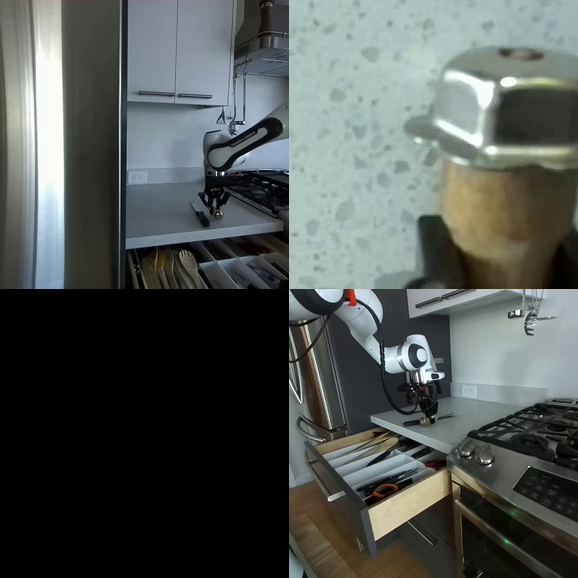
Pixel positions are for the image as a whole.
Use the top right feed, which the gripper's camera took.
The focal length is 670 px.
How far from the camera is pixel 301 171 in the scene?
17.5cm

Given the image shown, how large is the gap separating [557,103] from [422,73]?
1.78 inches

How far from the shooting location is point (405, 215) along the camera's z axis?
180 mm

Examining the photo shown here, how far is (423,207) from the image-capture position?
0.179 m

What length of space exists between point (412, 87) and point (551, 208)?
0.048 meters

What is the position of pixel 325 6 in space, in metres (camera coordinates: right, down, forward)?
(-0.026, -0.033, 0.160)

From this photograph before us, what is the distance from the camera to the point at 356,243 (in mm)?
182

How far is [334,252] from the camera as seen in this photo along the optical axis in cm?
18.3

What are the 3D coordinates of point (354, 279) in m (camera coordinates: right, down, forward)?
(-0.023, 0.038, 0.186)

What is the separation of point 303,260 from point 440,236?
0.166 ft

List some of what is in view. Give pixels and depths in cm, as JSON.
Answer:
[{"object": "metal cap", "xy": [512, 113], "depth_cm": 13.1}]

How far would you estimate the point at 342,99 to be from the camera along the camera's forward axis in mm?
168

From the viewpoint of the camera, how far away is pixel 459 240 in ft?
0.491

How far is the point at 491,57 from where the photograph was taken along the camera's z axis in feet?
0.470
